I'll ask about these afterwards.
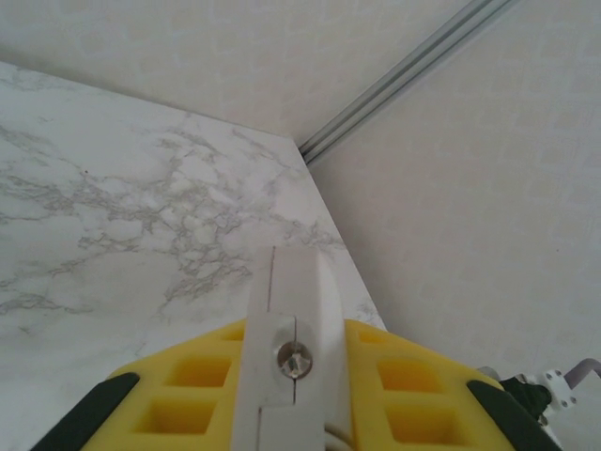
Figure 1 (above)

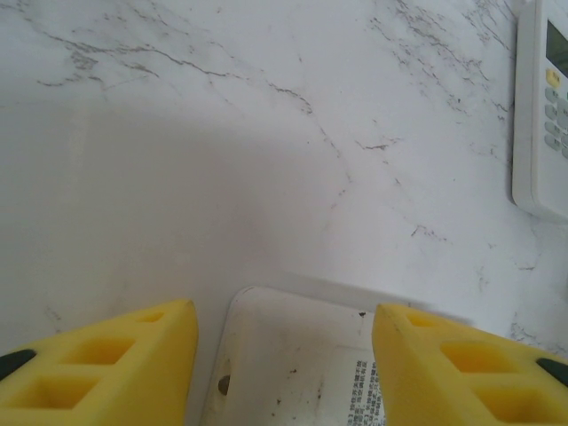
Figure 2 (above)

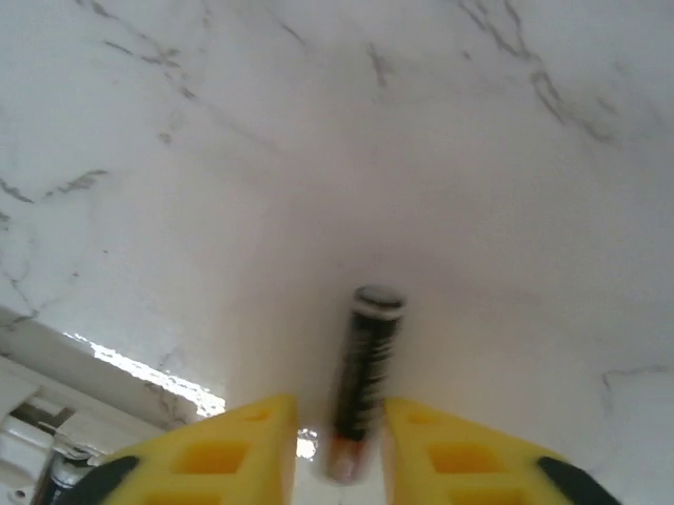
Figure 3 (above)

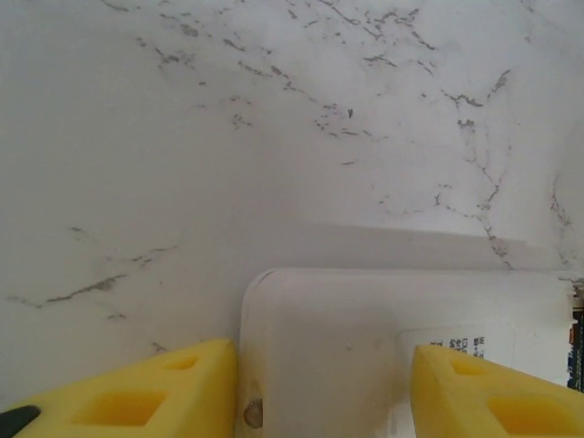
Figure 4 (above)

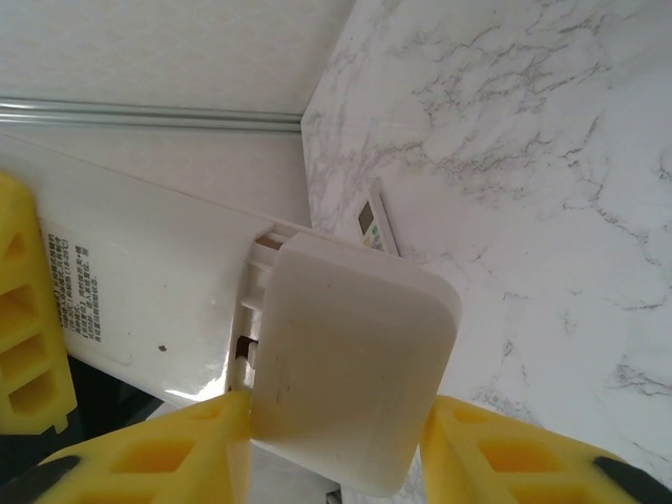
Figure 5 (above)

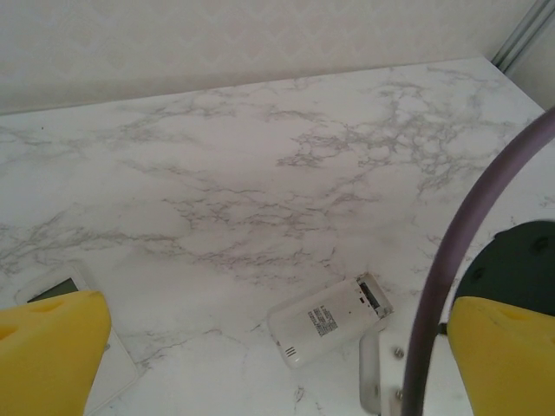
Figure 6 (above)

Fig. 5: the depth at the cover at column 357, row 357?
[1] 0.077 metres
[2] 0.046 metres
1
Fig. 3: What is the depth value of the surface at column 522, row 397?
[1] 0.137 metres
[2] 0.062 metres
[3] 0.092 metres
3
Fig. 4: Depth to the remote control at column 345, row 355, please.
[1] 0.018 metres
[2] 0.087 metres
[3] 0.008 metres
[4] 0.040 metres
2
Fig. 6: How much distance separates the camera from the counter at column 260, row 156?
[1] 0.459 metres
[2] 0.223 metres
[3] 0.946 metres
1
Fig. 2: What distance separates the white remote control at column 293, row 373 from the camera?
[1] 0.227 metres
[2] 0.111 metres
2
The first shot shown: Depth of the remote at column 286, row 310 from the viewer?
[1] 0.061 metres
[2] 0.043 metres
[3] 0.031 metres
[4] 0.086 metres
1
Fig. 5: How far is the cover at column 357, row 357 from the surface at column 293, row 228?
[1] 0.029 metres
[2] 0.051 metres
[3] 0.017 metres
1
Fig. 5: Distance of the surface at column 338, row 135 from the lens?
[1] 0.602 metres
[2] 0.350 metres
1
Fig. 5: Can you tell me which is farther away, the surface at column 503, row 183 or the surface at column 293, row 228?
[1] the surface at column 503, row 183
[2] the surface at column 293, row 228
1
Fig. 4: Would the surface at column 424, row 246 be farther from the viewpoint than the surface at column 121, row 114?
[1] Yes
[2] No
1
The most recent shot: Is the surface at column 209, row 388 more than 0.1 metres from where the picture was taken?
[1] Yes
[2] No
1
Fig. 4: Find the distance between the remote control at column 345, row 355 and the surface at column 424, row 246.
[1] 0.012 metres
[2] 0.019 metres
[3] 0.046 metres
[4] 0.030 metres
3
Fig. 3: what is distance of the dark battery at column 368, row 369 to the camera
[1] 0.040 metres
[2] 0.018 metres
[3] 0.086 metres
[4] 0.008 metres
3
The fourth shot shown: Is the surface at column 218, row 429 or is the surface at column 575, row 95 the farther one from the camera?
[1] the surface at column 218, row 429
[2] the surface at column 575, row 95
2
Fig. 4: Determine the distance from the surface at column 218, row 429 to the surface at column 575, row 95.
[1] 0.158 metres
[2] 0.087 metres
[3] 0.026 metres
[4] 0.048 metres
1
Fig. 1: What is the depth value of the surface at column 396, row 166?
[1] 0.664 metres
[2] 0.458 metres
1
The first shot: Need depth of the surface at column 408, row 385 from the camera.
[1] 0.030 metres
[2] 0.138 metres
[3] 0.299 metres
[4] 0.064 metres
4
